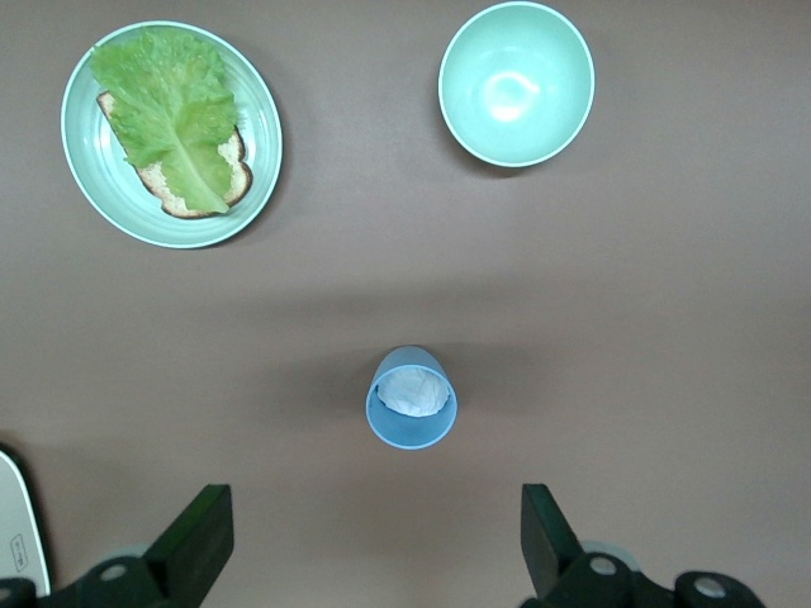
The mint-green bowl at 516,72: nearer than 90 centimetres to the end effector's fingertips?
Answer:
Yes
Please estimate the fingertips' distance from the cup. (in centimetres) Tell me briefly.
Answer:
About 30.3 centimetres straight-line.
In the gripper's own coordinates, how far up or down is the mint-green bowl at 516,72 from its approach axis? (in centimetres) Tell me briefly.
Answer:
Move the gripper 26.0 centimetres up.
